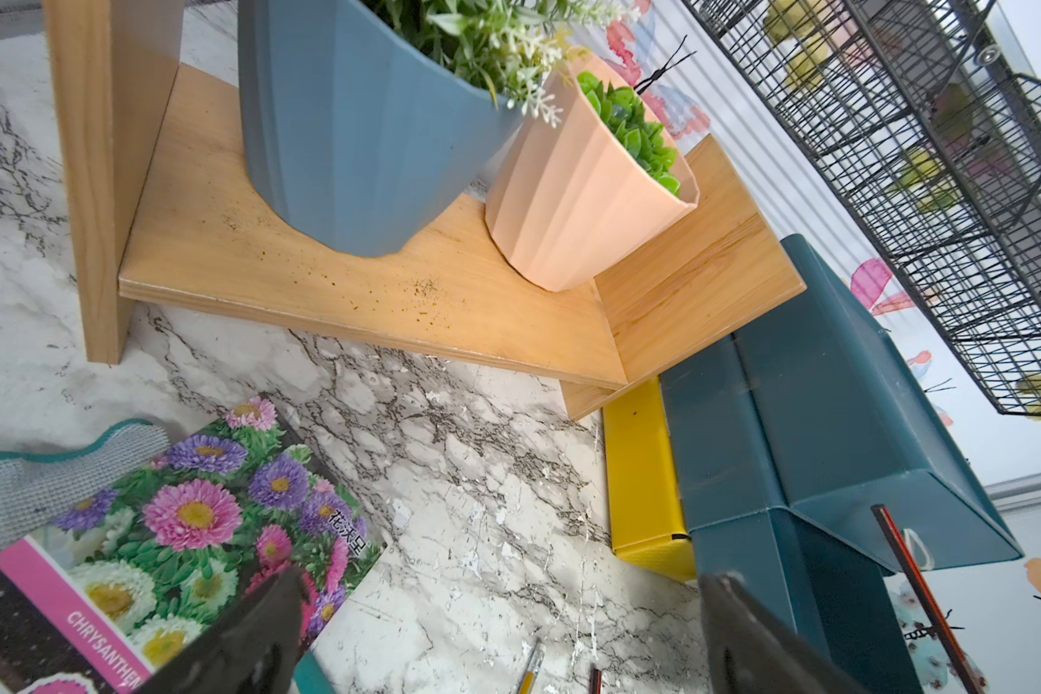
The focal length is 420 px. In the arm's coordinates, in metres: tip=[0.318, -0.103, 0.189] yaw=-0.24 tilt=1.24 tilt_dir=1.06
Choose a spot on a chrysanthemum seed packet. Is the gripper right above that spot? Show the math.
Chrysanthemum seed packet: at (167, 513)
Where the gripper would land: (279, 658)
Error right in the image ~ -0.068 m
Error up in the image ~ 0.045 m
Image right, in the arm's axes = (cos(yaw), sin(yaw)) = (cos(-0.24), sin(-0.24)) = (0.971, -0.238)
Image up, in the arm's axes = (-sin(yaw), cos(yaw)) = (0.238, 0.971)
Move = error right * image right + error up * image up = -0.068 * (0.971, -0.238) + 0.045 * (0.238, 0.971) = (-0.055, 0.060) m
Target = tip + move = (0.318, -0.103) + (-0.055, 0.060) = (0.263, -0.043) m
Length of the move = sqrt((-0.055)**2 + 0.060**2) = 0.081 m
Lined up (within 0.02 m)? 0.081 >= 0.02, so no
